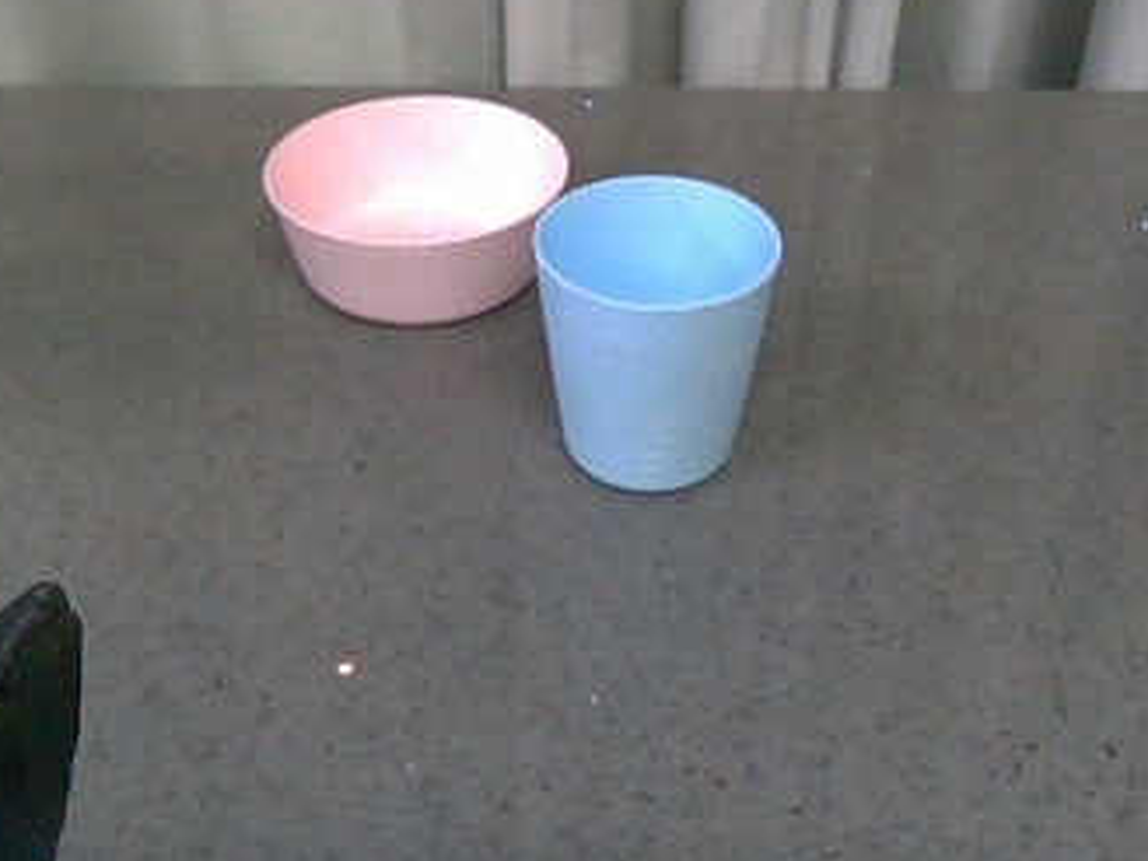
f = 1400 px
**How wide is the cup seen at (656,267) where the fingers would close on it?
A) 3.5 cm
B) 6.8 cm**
B

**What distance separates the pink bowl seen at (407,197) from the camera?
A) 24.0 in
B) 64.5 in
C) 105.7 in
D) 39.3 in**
A

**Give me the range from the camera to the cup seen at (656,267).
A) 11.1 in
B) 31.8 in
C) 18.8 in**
C

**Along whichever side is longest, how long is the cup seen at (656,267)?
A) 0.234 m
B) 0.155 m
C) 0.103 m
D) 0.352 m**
C

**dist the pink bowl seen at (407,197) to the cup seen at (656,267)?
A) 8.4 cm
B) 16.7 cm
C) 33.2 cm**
B

